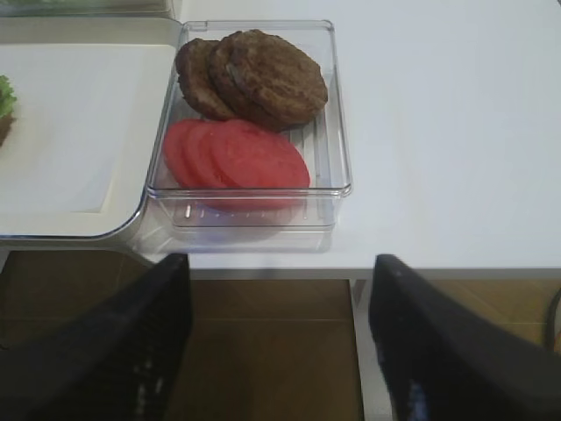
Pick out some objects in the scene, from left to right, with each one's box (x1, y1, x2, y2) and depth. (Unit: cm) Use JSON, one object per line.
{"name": "green lettuce", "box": [0, 75, 17, 118], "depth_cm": 35.6}
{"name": "brown burger patty", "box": [0, 114, 14, 146], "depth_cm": 36.0}
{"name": "metal tray", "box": [0, 17, 181, 246], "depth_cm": 39.7}
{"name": "white paper sheet", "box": [0, 45, 149, 214], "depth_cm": 38.7}
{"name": "clear plastic container", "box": [147, 21, 352, 252], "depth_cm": 30.3}
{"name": "red tomato slice", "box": [163, 119, 203, 188], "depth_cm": 30.4}
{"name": "brown burger patty", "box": [175, 39, 236, 120], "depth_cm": 33.9}
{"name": "red tomato slice", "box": [182, 122, 233, 189], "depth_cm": 29.4}
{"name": "brown burger patty", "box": [208, 32, 289, 132], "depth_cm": 33.3}
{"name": "red tomato slice", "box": [208, 120, 310, 189], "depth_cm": 30.9}
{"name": "brown burger patty", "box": [228, 30, 328, 125], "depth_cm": 34.8}

